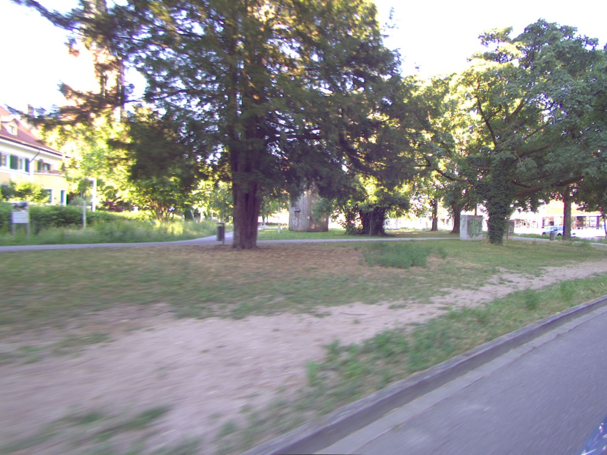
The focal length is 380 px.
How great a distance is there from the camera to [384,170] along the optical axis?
469 inches

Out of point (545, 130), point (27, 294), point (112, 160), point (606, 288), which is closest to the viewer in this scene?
point (27, 294)

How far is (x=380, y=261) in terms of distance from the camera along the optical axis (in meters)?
10.3

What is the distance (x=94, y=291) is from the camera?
6261 mm

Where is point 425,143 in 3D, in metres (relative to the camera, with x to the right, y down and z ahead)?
(4.40, -2.91, 13.33)

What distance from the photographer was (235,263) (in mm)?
9349

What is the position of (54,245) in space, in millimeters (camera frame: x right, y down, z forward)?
(-9344, 642, 14591)

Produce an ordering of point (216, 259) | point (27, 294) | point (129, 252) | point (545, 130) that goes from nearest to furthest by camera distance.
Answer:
point (27, 294) < point (216, 259) < point (129, 252) < point (545, 130)

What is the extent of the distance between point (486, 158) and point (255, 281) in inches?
842

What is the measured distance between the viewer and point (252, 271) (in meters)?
8.33

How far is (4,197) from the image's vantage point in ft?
109

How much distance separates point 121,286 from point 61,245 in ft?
32.5

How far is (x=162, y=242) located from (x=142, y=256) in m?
6.39

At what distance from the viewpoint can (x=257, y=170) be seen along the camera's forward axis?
11.2m

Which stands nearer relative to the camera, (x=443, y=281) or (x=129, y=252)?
(x=443, y=281)

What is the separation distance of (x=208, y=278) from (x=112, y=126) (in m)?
5.79

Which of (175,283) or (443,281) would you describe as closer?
(175,283)

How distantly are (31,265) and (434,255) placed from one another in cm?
1141

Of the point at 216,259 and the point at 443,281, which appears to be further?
the point at 216,259

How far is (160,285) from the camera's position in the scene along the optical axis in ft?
22.9

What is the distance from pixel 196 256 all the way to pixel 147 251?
8.33 ft

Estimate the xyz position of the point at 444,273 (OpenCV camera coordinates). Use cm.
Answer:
(356, 111, 936)

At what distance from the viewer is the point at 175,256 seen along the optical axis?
34.0 feet
